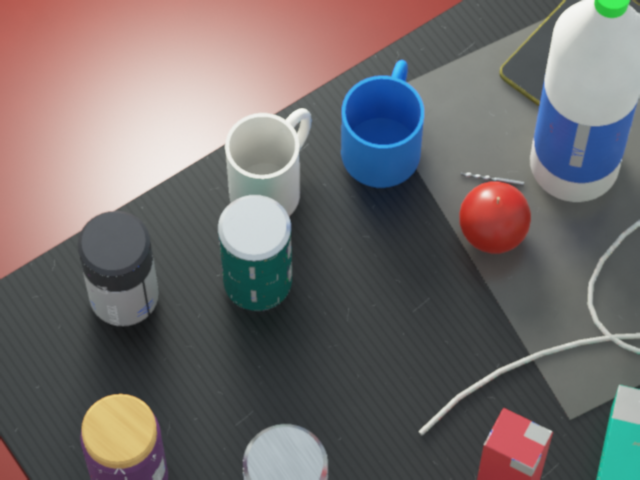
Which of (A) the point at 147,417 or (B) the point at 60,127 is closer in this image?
(A) the point at 147,417

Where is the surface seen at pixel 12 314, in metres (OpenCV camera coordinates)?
(-0.293, 0.071, 2.088)

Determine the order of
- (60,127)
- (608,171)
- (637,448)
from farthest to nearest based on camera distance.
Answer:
(60,127) > (608,171) > (637,448)

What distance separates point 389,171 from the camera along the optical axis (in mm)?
2116

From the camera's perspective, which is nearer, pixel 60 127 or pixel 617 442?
pixel 617 442

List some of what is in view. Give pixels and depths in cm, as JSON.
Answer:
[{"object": "can", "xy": [256, 252], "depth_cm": 198.2}, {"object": "jar", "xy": [123, 441], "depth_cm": 189.1}]

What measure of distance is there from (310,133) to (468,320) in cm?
25.2

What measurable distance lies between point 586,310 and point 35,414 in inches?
20.89

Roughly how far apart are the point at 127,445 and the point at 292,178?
1.081ft

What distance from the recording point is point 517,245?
6.867ft

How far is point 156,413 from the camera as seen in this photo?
2045mm

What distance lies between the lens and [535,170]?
213.8cm

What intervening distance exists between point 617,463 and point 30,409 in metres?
0.546

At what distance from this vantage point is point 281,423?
2040 mm

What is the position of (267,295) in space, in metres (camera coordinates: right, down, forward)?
(-0.049, 0.052, 2.057)

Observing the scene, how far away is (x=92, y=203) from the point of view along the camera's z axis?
3022 millimetres

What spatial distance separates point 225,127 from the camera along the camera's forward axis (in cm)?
307.3

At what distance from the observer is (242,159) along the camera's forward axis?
212.9 centimetres
